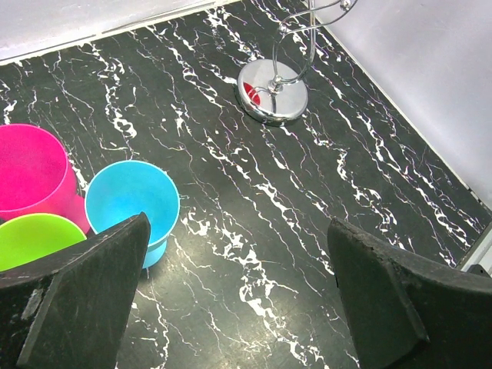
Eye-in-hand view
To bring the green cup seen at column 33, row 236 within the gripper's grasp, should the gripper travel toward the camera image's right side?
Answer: No
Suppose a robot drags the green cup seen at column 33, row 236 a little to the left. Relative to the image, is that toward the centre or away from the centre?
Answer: Away from the centre
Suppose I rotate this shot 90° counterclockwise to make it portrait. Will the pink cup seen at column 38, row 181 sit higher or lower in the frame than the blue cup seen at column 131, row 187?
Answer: Lower
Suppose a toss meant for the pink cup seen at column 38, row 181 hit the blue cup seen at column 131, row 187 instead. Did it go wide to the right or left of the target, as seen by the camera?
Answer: Right
